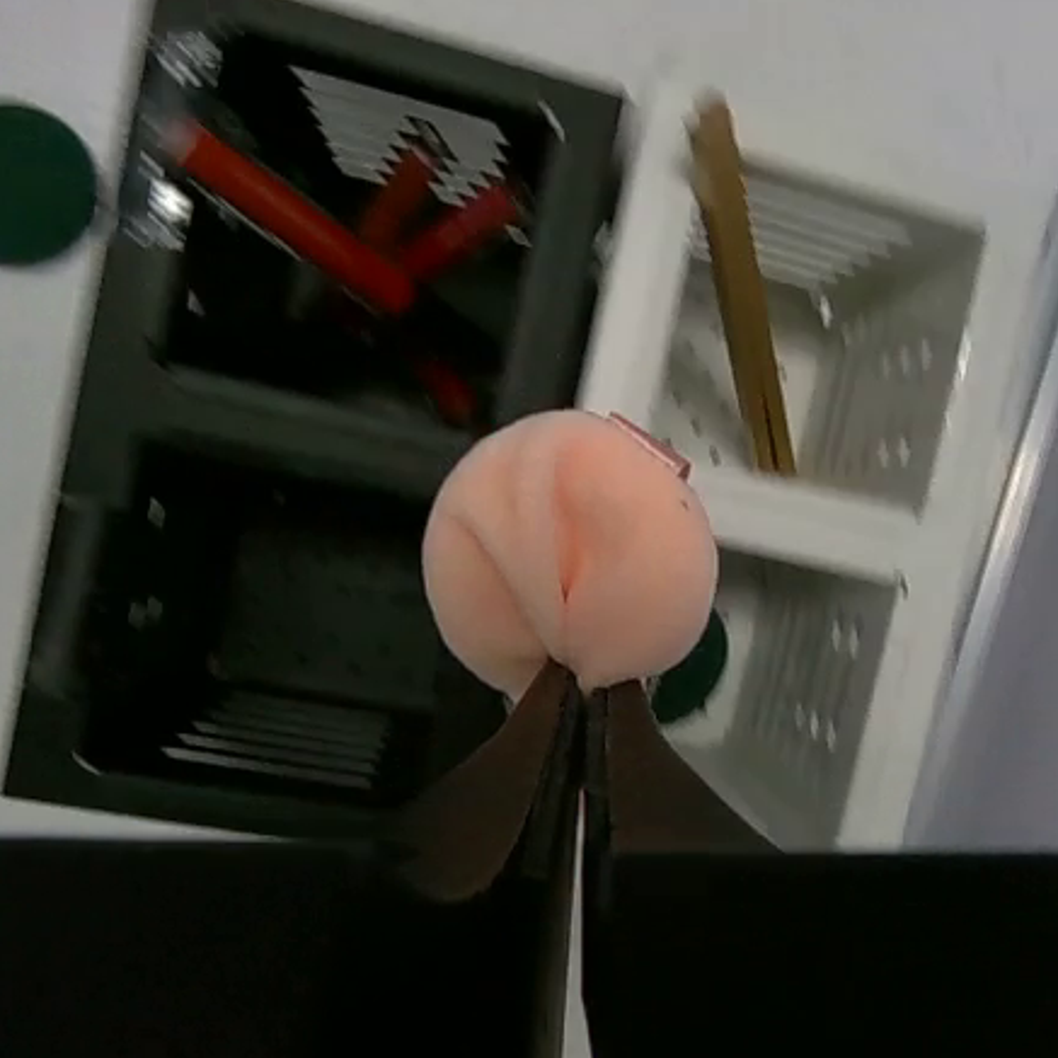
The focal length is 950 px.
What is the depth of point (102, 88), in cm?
31.6
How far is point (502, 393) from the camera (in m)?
0.219
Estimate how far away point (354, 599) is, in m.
0.322
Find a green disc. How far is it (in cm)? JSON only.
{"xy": [10, 173], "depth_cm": 31.0}
